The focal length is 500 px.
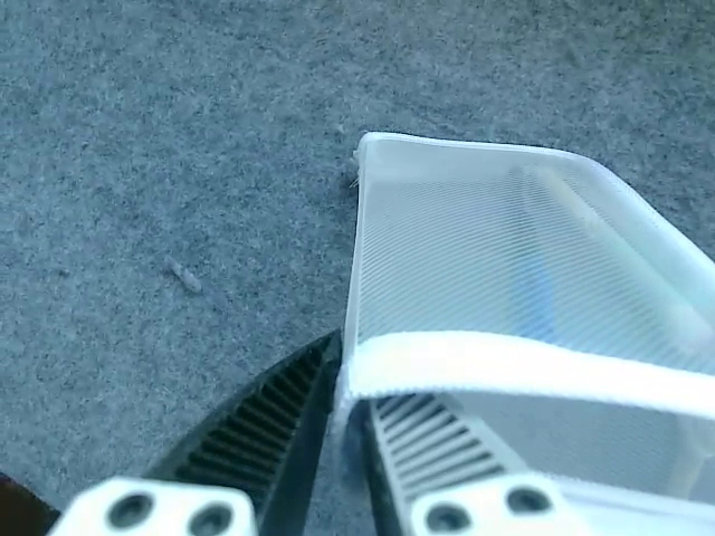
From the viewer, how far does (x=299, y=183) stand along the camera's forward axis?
0.30 meters

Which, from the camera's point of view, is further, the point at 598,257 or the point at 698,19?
the point at 698,19

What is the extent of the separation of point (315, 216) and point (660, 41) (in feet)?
0.70

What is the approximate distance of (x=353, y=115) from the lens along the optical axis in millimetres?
299

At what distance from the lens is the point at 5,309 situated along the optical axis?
0.31m

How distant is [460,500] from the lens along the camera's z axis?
74 mm

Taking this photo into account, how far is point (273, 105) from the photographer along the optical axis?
12.12 inches

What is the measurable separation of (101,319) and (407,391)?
0.25 metres

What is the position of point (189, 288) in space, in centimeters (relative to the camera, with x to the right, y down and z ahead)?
(-9.9, 1.1, 29.4)

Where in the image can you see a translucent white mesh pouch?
[482,257]

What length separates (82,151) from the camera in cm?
32.2

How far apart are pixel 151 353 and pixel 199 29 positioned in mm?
205

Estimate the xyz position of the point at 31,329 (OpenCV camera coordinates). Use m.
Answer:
(-0.196, 0.036, 0.304)

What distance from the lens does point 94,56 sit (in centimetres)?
33.3

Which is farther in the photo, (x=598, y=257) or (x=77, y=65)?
(x=77, y=65)

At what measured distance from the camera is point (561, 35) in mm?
288

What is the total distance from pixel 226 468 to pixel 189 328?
0.22 m

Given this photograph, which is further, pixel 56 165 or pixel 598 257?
pixel 56 165
